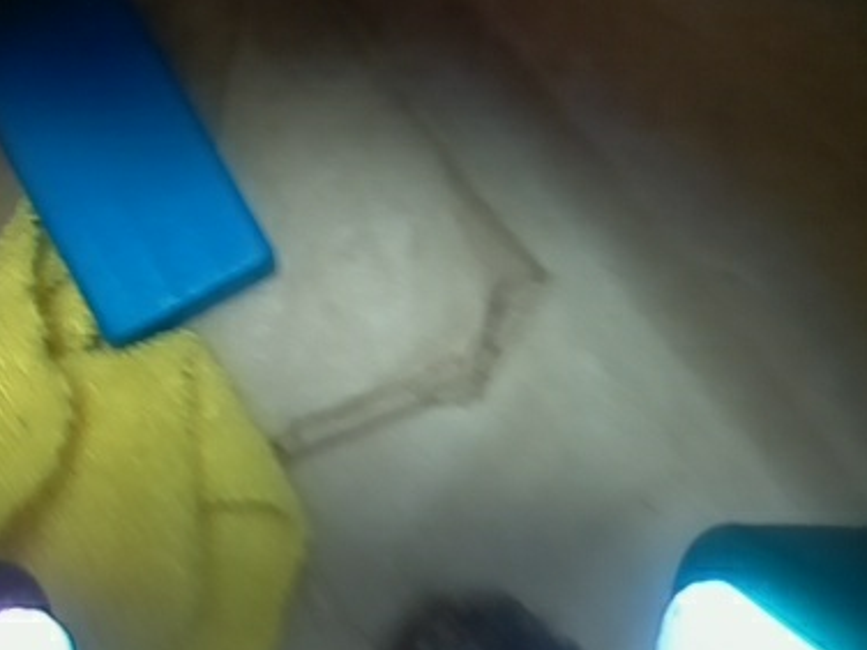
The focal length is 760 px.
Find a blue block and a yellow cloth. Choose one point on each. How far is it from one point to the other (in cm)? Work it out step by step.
Blue block: pixel (107, 141), depth ≈ 11.9 cm
Yellow cloth: pixel (21, 492), depth ≈ 9.9 cm
Gap in the image plane ≈ 5.1 cm
Depth gap = 11.9 - 9.9 = 2.0 cm
Distance = √(gap in the image plane² + depth gap²) = √(5.1² + 2.0²) = 5.5 cm
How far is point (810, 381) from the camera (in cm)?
12.2
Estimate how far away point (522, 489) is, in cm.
12.9
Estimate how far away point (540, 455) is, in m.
0.129
